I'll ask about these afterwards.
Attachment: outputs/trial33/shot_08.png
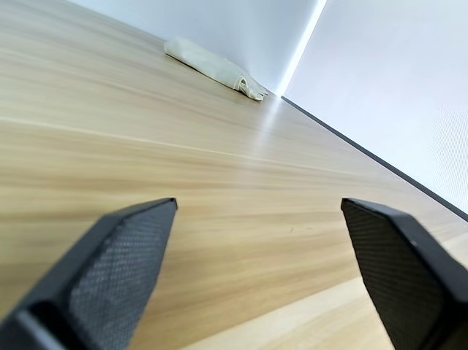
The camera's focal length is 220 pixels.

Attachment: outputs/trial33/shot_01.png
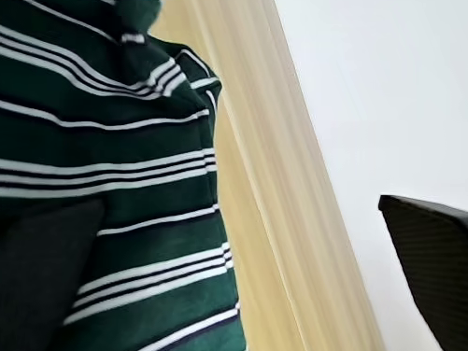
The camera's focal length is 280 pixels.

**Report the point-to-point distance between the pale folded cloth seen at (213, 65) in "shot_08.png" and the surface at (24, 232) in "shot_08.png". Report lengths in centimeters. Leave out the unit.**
56.9

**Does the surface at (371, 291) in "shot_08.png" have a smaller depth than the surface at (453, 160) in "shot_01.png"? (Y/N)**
Y

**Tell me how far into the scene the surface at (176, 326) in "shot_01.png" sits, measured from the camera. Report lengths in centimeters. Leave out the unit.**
11.7

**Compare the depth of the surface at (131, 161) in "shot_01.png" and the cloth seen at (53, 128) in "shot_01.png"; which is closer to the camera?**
cloth seen at (53, 128) in "shot_01.png"

